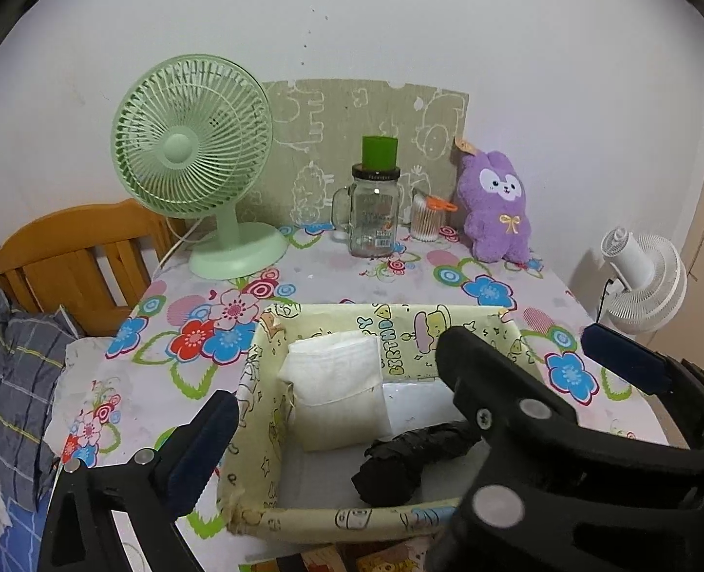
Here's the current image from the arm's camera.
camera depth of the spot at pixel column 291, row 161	20.2 inches
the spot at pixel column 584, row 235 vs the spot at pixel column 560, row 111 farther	the spot at pixel column 584, row 235
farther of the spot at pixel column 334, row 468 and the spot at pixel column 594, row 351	the spot at pixel column 334, row 468
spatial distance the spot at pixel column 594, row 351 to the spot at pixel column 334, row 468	7.8 inches
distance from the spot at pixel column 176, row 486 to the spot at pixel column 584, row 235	36.0 inches
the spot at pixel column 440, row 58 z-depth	16.1 inches
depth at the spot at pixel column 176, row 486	2.3 inches
